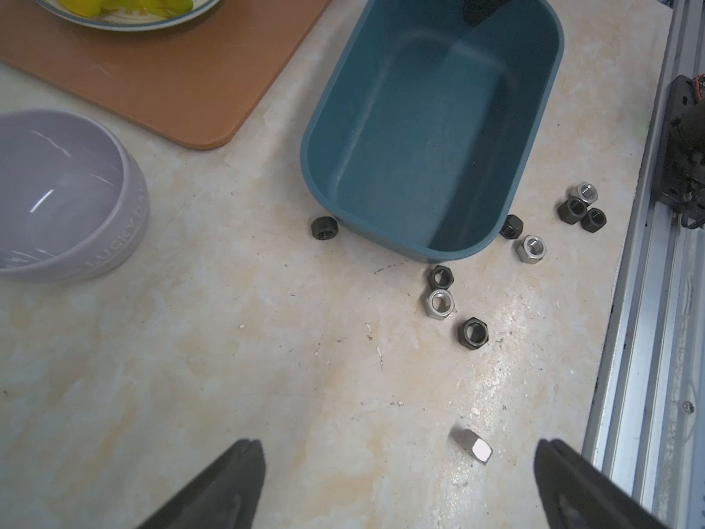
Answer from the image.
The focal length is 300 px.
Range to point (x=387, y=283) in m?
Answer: 0.264 m
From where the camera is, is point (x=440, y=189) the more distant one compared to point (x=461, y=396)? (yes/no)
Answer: yes
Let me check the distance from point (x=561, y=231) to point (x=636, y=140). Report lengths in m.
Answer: 0.175 m
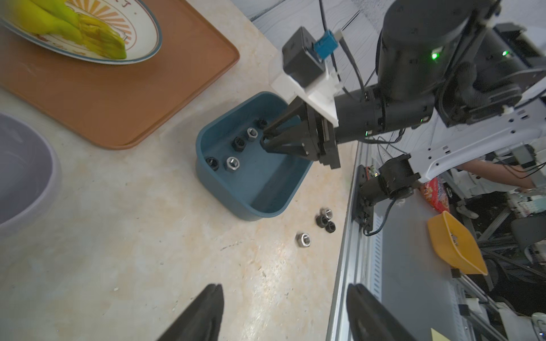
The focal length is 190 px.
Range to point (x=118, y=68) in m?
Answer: 0.294 m
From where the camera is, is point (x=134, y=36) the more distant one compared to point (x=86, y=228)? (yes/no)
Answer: yes
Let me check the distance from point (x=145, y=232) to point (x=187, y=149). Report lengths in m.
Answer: 0.130 m
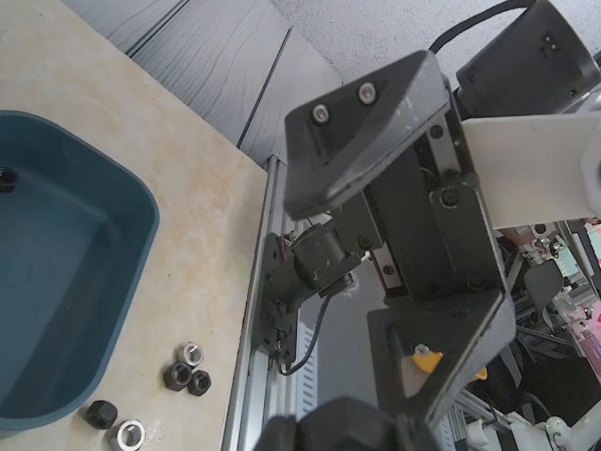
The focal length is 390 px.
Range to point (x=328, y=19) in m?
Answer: 0.701 m
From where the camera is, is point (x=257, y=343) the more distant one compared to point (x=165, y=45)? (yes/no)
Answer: no
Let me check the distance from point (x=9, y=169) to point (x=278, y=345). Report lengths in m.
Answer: 0.343 m
